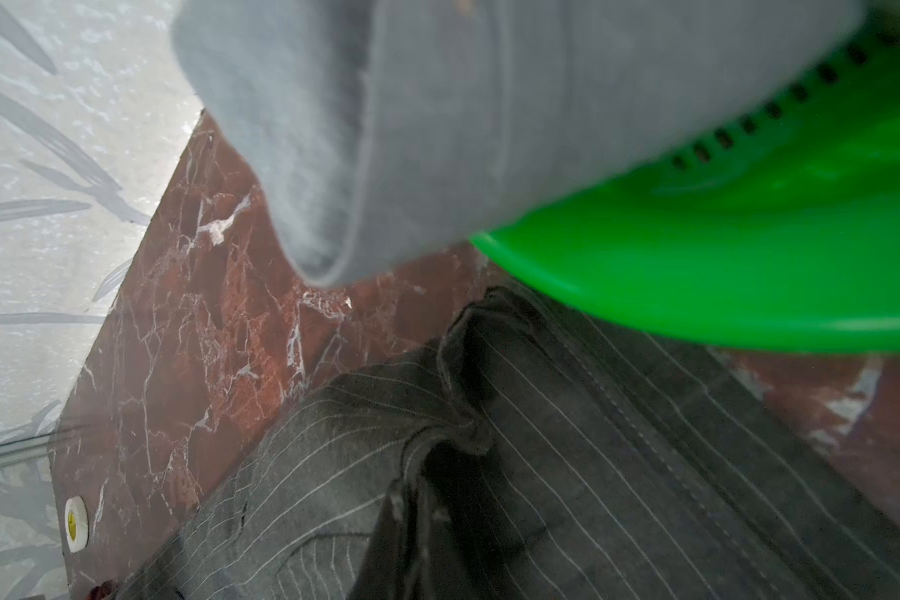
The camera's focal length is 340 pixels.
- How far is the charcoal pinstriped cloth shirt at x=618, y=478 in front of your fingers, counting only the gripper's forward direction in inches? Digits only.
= 0.9
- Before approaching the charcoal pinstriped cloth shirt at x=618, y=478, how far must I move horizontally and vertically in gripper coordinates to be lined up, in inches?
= 3.1 to the right and 0.9 down
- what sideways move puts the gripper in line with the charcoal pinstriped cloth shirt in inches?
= 3.1 to the right
